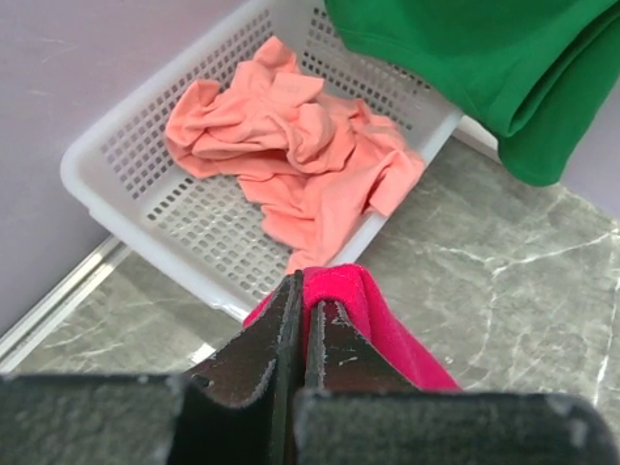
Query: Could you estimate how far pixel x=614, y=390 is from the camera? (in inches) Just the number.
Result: 19.9
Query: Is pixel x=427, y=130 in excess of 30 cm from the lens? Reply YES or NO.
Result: YES
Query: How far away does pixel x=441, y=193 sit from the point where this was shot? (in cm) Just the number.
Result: 59.3
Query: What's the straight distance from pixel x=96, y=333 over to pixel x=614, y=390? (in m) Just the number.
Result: 0.517
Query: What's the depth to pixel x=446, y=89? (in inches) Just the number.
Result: 19.6
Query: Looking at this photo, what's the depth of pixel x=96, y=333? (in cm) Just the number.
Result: 49.3
